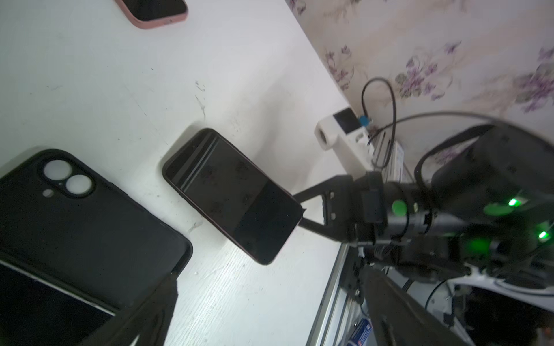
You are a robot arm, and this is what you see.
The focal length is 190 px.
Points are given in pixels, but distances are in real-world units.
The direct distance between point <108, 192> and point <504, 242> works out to 37 centimetres.
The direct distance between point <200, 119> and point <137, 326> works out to 22 centimetres.
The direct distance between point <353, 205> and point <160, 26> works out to 30 centimetres.
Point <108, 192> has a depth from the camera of 18 centimetres.
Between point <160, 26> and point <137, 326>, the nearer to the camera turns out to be point <137, 326>.
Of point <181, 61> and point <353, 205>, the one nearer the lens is point <353, 205>.
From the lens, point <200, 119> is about 25 centimetres away.
